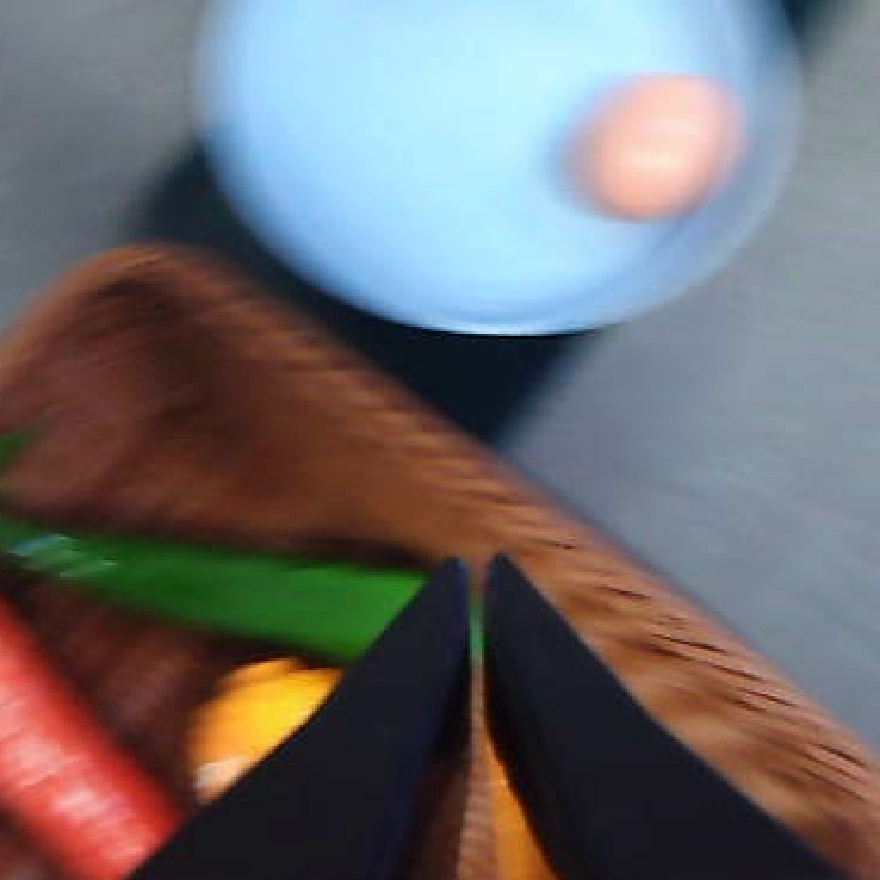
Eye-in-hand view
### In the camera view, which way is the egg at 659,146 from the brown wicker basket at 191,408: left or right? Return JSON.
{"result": "right"}

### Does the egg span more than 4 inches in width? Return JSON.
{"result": false}

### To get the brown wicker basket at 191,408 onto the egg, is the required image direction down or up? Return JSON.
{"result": "up"}

